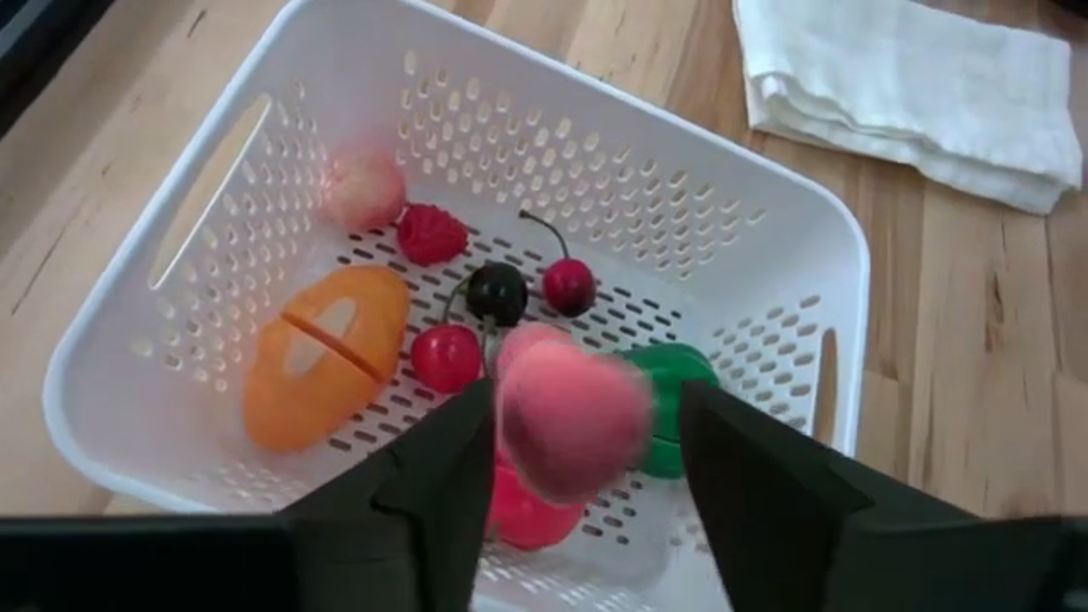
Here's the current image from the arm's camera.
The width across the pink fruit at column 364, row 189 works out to 30 millimetres.
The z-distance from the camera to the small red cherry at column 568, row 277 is 220 millimetres.
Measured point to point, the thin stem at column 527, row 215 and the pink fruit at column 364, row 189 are 67 millimetres apart.
